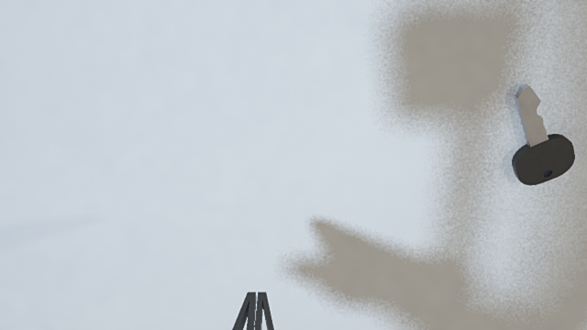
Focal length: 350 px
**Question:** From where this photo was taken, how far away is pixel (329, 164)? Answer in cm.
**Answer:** 15.2cm.

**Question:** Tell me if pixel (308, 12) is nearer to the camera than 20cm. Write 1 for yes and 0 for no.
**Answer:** 1

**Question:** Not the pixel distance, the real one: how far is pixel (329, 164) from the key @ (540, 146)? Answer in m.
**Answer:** 0.086m.

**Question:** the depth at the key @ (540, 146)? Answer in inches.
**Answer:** 5.7in.

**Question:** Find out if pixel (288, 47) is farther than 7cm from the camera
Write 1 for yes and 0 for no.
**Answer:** 1

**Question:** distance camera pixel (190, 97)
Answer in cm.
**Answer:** 13.2cm.

